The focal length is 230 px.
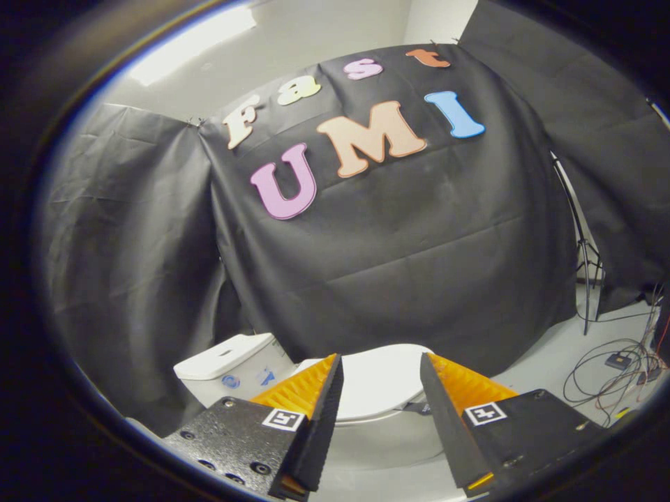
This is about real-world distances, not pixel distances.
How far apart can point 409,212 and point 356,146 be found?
0.345 m

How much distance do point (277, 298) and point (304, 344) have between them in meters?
0.235

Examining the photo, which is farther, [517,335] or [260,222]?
[260,222]

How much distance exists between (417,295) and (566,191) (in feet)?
2.531

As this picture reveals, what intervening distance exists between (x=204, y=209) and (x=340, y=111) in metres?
0.784

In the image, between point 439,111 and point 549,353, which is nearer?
point 549,353

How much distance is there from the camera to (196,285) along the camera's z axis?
0.720 metres

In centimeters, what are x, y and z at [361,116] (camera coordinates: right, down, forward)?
(6.8, -60.4, 72.9)

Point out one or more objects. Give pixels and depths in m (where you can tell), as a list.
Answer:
- cistern (227,362): 0.380 m
- pale floor (545,355): 0.426 m
- white toilet lid (377,383)

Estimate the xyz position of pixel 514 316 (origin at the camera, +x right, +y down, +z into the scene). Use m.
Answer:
(0.610, 0.270, 0.568)

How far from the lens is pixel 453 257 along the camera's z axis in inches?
25.05

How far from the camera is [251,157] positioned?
90.9cm

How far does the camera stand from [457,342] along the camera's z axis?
0.634 m

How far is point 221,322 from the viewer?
2.342 ft

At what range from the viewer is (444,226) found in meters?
0.647

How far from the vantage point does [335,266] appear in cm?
76.8

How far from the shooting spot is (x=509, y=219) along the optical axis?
56.9 cm
